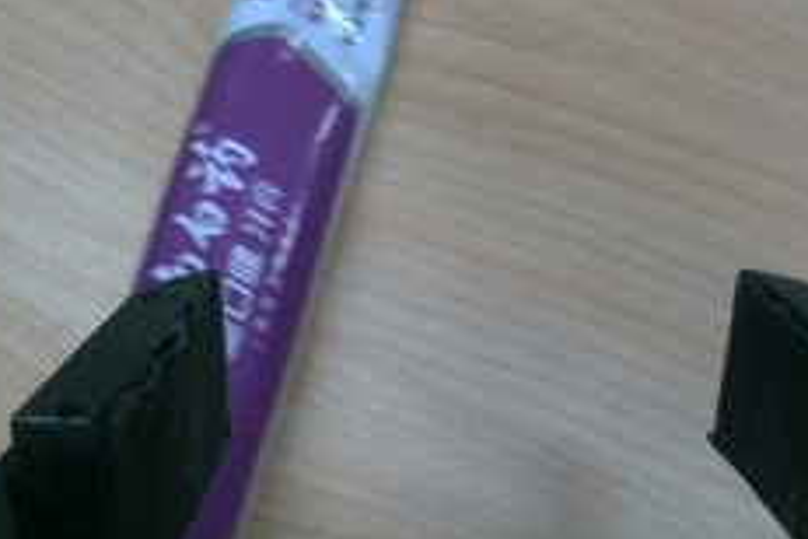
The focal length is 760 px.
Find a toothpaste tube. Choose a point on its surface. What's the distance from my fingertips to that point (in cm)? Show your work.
Where the fingertips would meet: at (471, 313), depth ≈ 11.2 cm
Toothpaste tube: at (257, 190), depth ≈ 14.8 cm
Ahead = object depth − fingertip depth = 14.8 − 11.2 = 3.6 cm
Right of the fingertips ≈ -3.9 cm
Down from the fingertips ≈ -2.2 cm
Distance = √(ahead² + right² + down²) = √(3.6² + (-3.9)² + (-2.2)²) = 5.7 cm
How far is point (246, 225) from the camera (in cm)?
14.4
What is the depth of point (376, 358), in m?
0.157
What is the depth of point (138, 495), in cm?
7.0
